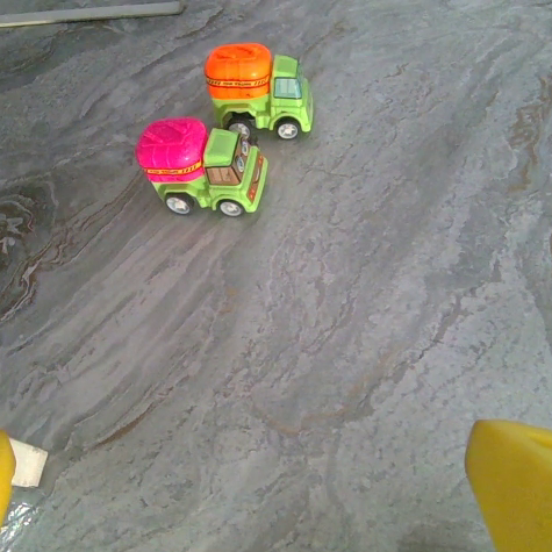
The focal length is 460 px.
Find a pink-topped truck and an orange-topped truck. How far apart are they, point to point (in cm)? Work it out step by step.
Pink-topped truck: at (195, 167), depth ≈ 18.2 cm
Orange-topped truck: at (260, 90), depth ≈ 20.2 cm
Gap in the image plane ≈ 4.8 cm
Depth gap = 20.2 - 18.2 = 2.0 cm
Total distance = sqrt(gap in the image plane^2 + depth gap^2) = sqrt(4.8^2 + 2.0^2) = 5.2 cm
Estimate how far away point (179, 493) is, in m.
0.145
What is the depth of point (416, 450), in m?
0.141
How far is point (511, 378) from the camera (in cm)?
14.7
